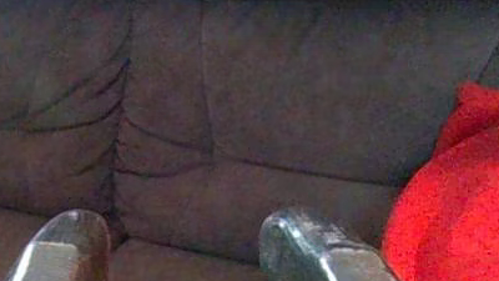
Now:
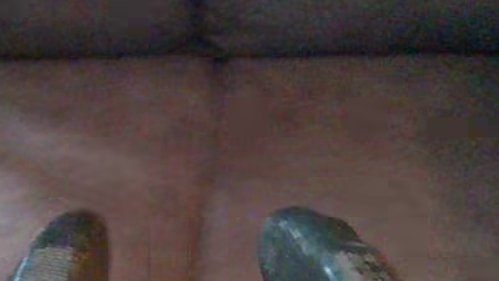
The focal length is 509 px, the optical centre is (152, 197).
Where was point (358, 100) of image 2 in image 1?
out of view
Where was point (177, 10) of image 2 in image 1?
[94, 191]
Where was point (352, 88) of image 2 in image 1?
out of view
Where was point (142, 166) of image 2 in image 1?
out of view
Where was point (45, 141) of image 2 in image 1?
out of view
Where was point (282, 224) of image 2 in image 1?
on the gripper
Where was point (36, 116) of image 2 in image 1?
out of view
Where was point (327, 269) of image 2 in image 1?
on the gripper
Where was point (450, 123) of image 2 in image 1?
out of view
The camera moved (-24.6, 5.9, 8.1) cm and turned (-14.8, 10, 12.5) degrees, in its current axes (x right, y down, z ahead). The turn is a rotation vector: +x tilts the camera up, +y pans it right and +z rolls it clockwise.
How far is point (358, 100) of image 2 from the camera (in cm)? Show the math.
Same point in image 1: out of view, so can't triangulate
Estimated depth ~ 48.3 cm
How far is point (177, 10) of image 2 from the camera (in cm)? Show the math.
Same point in image 1: (94, 191)
Lens distortion: small
Without the rotation = (94, 191) rotated by (14.8, -10, -12.5) degrees = (-17, 78)
Shift in x = -17 - 177 = -194 px
Pixels from centre = -17 - 152 = -169 px
Depth = (focal length * move right - pixels from centre * move ahead) / shift = (509 * (-24.6) - (-169) * 8.1) / (-194) = (-12521.4 - (-1368.9)) / (-194) = -11152.5 / (-194) = 57.5 cm
